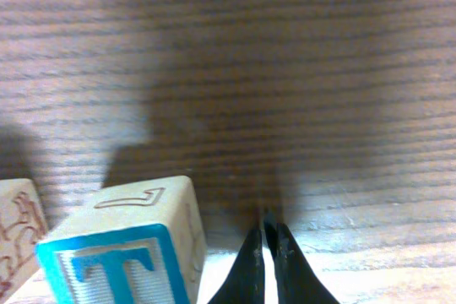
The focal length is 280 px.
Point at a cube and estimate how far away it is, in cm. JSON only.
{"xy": [122, 253], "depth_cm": 6.1}
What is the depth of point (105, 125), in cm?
8.3
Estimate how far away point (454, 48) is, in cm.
8.4
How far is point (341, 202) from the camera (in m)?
0.095
